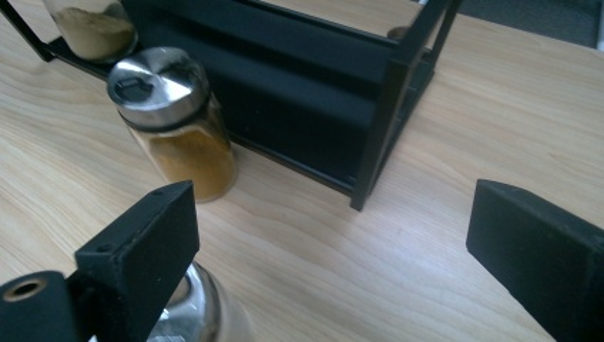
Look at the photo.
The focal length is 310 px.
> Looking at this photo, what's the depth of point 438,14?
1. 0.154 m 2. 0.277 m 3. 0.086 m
1. 0.154 m
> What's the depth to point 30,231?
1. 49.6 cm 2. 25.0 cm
2. 25.0 cm
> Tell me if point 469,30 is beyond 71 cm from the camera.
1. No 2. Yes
1. No
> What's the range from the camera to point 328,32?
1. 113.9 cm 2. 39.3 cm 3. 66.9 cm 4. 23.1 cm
2. 39.3 cm
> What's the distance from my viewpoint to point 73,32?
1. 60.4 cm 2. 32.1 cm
2. 32.1 cm
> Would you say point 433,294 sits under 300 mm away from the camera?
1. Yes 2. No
1. Yes
